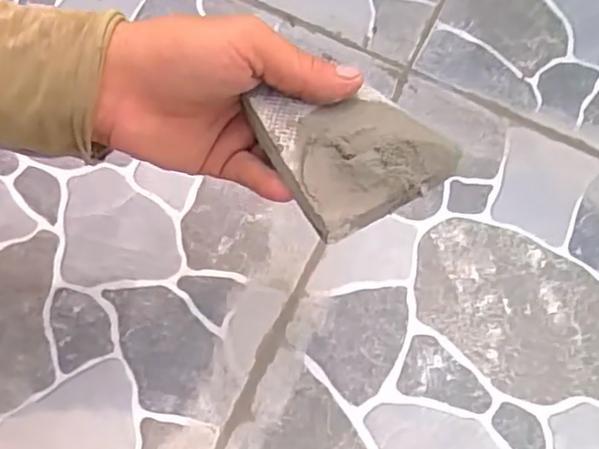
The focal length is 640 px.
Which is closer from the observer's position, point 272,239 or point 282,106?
point 282,106

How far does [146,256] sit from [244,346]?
0.104 metres

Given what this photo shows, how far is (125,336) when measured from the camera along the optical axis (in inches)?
18.97

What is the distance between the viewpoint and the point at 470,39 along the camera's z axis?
22.90 inches

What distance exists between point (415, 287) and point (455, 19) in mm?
257

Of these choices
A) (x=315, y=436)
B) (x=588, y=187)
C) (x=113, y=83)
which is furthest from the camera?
(x=588, y=187)

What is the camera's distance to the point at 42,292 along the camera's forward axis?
19.07 inches

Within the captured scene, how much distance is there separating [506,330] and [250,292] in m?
0.200

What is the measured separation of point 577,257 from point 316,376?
23.4cm

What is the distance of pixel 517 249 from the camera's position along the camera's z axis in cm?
51.8

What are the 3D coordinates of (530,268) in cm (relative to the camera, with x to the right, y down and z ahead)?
(18.5, 3.5, 51.5)

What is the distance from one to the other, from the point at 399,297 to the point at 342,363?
0.068m

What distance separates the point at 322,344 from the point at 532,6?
37.3 cm

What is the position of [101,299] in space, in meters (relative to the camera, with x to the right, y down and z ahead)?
(-0.151, 0.057, 0.489)

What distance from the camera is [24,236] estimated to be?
498mm

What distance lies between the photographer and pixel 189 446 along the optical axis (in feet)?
1.508

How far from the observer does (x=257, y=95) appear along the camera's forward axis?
339 mm

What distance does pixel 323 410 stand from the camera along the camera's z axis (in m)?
0.473

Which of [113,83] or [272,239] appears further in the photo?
[272,239]

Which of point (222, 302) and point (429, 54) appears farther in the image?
point (429, 54)

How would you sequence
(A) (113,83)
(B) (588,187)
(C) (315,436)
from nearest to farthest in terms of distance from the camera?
1. (A) (113,83)
2. (C) (315,436)
3. (B) (588,187)

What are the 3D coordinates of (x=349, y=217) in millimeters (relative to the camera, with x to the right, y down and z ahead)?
(23, -3, 299)

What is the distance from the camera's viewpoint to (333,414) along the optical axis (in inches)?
18.59
